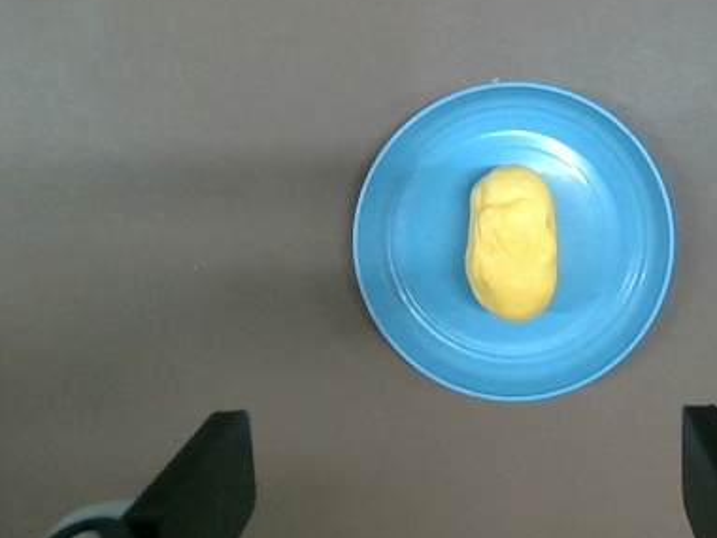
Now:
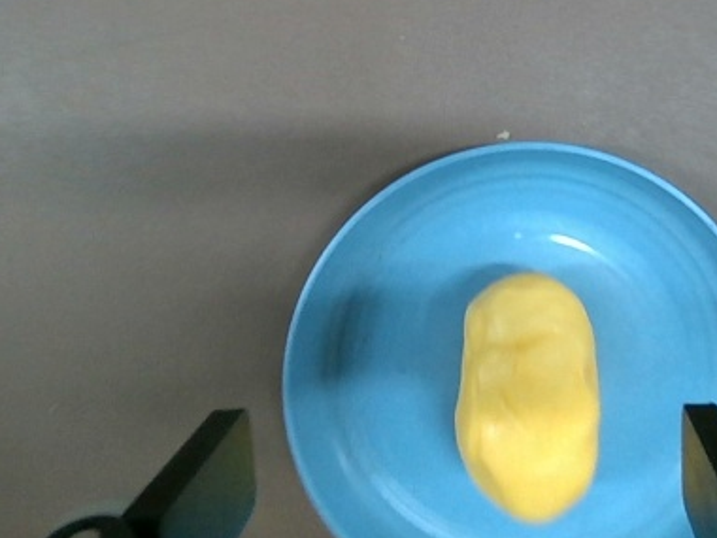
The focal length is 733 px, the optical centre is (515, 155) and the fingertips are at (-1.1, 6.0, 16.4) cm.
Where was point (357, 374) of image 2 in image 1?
[400, 243]
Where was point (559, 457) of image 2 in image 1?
[531, 274]
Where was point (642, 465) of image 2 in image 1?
[589, 301]
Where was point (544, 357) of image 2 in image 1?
[520, 211]
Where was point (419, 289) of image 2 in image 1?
[440, 183]
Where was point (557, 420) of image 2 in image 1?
[529, 250]
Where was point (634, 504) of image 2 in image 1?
[584, 326]
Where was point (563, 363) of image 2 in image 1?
[532, 215]
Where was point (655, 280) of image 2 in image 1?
[597, 175]
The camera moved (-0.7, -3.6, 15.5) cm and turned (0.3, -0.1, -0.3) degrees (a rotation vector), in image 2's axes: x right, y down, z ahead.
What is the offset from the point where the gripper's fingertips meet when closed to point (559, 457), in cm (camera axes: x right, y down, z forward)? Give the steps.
In image 1: (531, 274)
Lens distortion: small
Corrected for the turn = (531, 274) rotated by (-0.3, 0.1, 0.3) degrees = (532, 278)
Parallax in y = 278 - 457 = -179 px
Pixels from centre = 278 - 155 = 123 px
Depth = (focal length × move down - pixels from centre × move ahead) / parallax = (733 × (-3.6) - 123 × 15.5) / (-179) = (-2638.8 - 1906.5) / (-179) = -4545.3 / (-179) = 25.4 cm
Right of the camera = (x - centre x) × depth / focal length = (559 - 515) × 25.4 / 733 = 1.5 cm
Down from the camera = (y - centre y) × depth / focal length = (457 - 155) × 25.4 / 733 = 10.5 cm
From the fingertips = (right, down, depth) - fingertips = (1.5, 10.5, 25.4) - (-1.1, 6.0, 16.4) = (2.6, 4.5, 9.0) cm
Would the fingertips close on that exact spot? no
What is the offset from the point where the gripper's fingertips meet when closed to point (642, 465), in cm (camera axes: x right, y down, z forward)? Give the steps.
In image 1: (589, 301)
Lens distortion: small
Corrected for the turn = (589, 301) rotated by (-0.3, 0.1, 0.3) degrees = (590, 305)
Parallax in y = 305 - 465 = -160 px
Pixels from centre = 305 - 155 = 150 px
Depth = (focal length × move down - pixels from centre × move ahead) / parallax = (733 × (-3.6) - 150 × 15.5) / (-160) = (-2638.8 - 2325) / (-160) = -4963.8 / (-160) = 31.0 cm
Right of the camera = (x - centre x) × depth / focal length = (642 - 515) × 31.0 / 733 = 5.4 cm
Down from the camera = (y - centre y) × depth / focal length = (465 - 155) × 31.0 / 733 = 13.1 cm
From the fingertips = (right, down, depth) - fingertips = (5.4, 13.1, 31.0) - (-1.1, 6.0, 16.4) = (6.5, 7.1, 14.6) cm
Would the fingertips close on that exact spot? no
